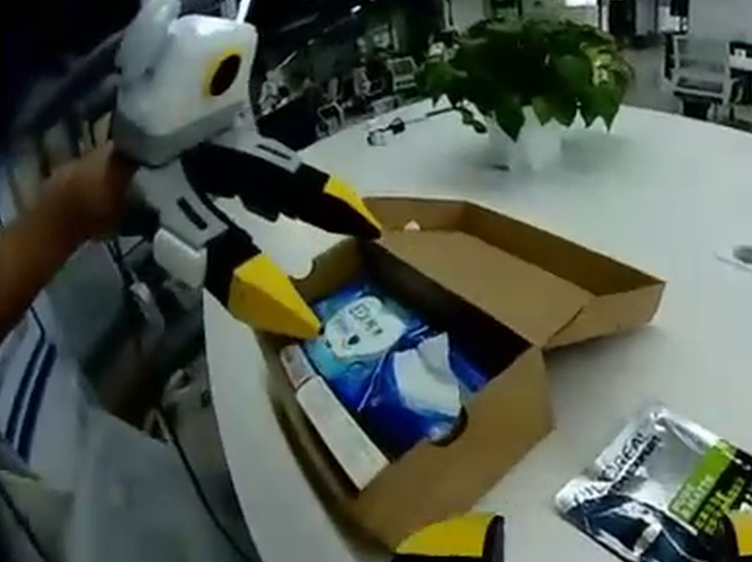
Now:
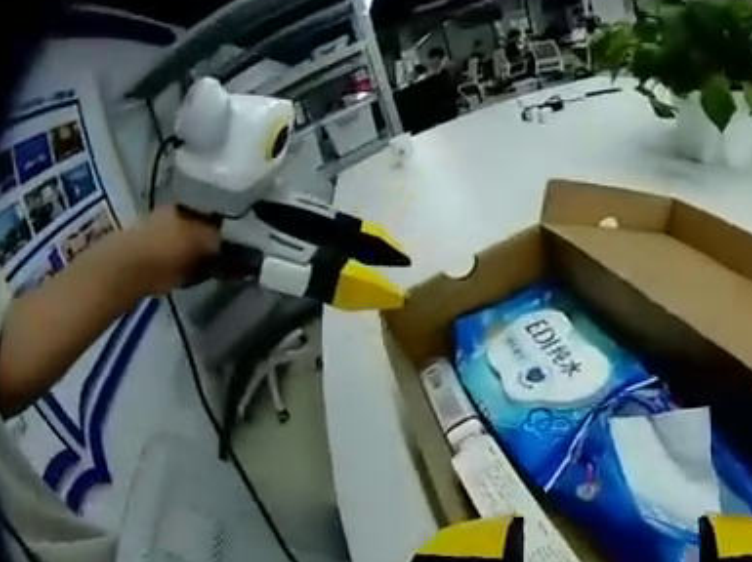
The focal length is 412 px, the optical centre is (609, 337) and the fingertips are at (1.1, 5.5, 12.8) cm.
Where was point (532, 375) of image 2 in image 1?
[351, 340]
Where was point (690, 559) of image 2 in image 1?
[437, 429]
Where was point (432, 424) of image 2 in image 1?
[287, 384]
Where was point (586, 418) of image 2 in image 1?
[382, 359]
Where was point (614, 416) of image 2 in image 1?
[397, 353]
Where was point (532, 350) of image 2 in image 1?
[352, 324]
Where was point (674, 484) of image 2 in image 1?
[429, 386]
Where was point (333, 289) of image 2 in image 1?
[227, 288]
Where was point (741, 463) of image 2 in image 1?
[474, 369]
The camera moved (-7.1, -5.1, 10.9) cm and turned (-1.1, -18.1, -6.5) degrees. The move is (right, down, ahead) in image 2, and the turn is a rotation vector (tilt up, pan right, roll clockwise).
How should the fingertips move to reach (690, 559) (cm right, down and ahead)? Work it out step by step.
Match in image 1: (437, 429)
Lens distortion: too large to triangulate
Estimated depth: about 16.0 cm
Right of the camera: about 3.6 cm
Down from the camera: about 9.8 cm
Offset = (right, down, depth) - fingertips = (3.6, 9.8, 16.0) - (1.1, 5.5, 12.8) = (2.5, 4.3, 3.2) cm
Between the fingers? no
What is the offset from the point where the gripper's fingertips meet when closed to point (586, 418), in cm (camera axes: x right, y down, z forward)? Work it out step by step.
Match in image 1: (382, 359)
Lens distortion: large, but it has little effect on this depth
With the camera's turn undone = (382, 359) rotated by (1.1, 18.1, 6.5) degrees = (530, 333)
Disparity in y = 333 - 418 = -85 px
Pixels from centre = 333 - 337 = -4 px
Depth = (focal length * move down - pixels from centre * move ahead) / disparity = (412 * (-5.1) - (-4) * 10.9) / (-85) = (-2101.2 - (-43.6)) / (-85) = -2057.6 / (-85) = 24.2 cm
Right of the camera = (x - centre x) * depth / focal length = (586 - 609) * 24.2 / 412 = -1.4 cm
Down from the camera = (y - centre y) * depth / focal length = (418 - 337) * 24.2 / 412 = 4.8 cm
Offset = (right, down, depth) - fingertips = (-1.4, 4.8, 24.2) - (1.1, 5.5, 12.8) = (-2.5, -0.7, 11.4) cm
Between the fingers? no
